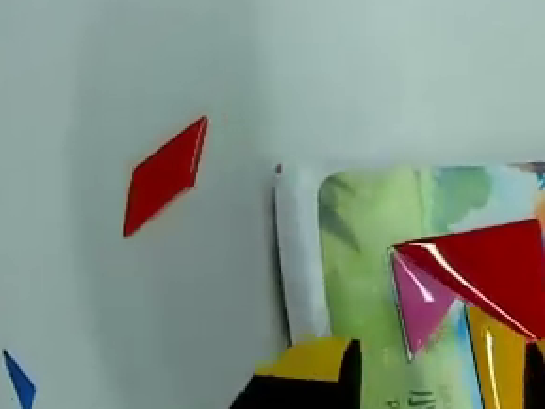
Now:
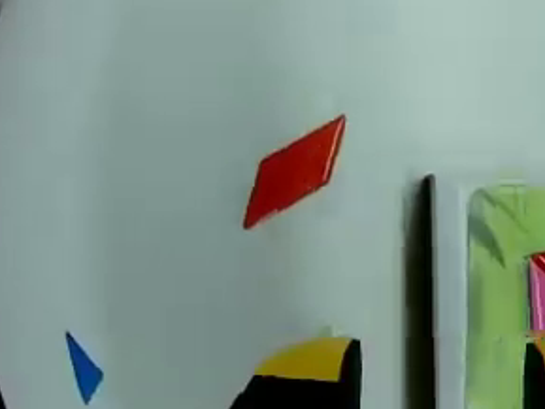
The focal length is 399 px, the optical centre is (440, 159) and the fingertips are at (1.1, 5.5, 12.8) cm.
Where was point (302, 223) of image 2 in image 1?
[175, 226]
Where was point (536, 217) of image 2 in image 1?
[399, 202]
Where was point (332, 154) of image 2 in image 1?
[196, 155]
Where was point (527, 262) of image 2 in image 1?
[390, 253]
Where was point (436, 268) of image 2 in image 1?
[285, 262]
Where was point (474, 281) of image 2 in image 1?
[330, 276]
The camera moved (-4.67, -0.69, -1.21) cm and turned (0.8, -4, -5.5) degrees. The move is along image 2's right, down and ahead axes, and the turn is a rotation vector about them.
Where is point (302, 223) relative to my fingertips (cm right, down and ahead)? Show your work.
Match in image 1: (175, 226)
Lens distortion: too large to triangulate
Depth by eye ~ 15.9 cm
Right of the camera ~ -5.8 cm
Down from the camera ~ 2.7 cm
From the fingertips = (right, down, depth) - fingertips = (-5.8, 2.7, 15.9) - (1.1, 5.5, 12.8) = (-6.9, -2.8, 3.1) cm
Is that point where the fingertips would close? no
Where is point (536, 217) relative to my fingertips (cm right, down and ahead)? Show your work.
Match in image 1: (399, 202)
Lens distortion: small
Without the rotation = (399, 202) rotated by (-0.8, 4, 5.5) degrees = (423, 205)
Shift in x = 423 - 536 = -113 px
Pixels from centre = 423 - 440 = -17 px
Depth = (focal length * move right - pixels from centre * move ahead) / shift = (399 * (-4.67) - (-17) * (-1.21)) / (-113) = (-1863.33 - 20.57) / (-113) = -1883.9 / (-113) = 16.7 cm
Right of the camera = (x - centre x) * depth / focal length = (536 - 440) * 16.7 / 399 = 4.0 cm
Down from the camera = (y - centre y) * depth / focal length = (217 - 159) * 16.7 / 399 = 2.4 cm
From the fingertips = (right, down, depth) - fingertips = (4.0, 2.4, 16.7) - (1.1, 5.5, 12.8) = (2.9, -3.1, 3.9) cm
Is that point where the fingertips would close? no
